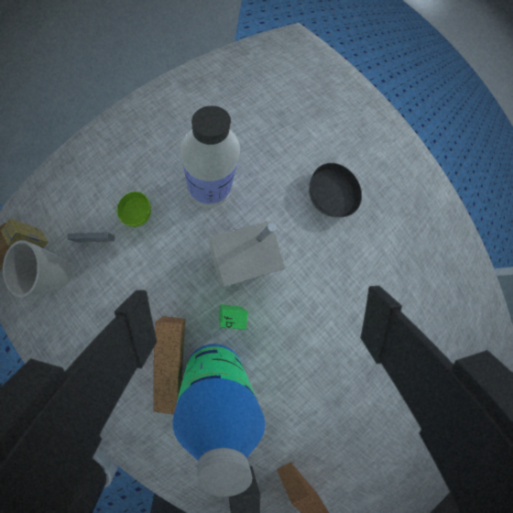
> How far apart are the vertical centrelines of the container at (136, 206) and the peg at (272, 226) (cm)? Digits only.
14.9
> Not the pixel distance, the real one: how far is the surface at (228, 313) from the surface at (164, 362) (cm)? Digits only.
8.8
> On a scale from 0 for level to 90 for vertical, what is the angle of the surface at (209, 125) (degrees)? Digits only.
0
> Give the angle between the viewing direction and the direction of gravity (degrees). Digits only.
12
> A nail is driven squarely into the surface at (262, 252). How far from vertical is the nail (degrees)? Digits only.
0
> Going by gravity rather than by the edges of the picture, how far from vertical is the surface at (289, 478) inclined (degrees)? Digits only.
0
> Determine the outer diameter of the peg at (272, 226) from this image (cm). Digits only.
0.7
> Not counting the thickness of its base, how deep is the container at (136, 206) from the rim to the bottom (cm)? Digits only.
1.5
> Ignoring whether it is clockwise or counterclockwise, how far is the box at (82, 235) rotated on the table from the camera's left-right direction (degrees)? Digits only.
1
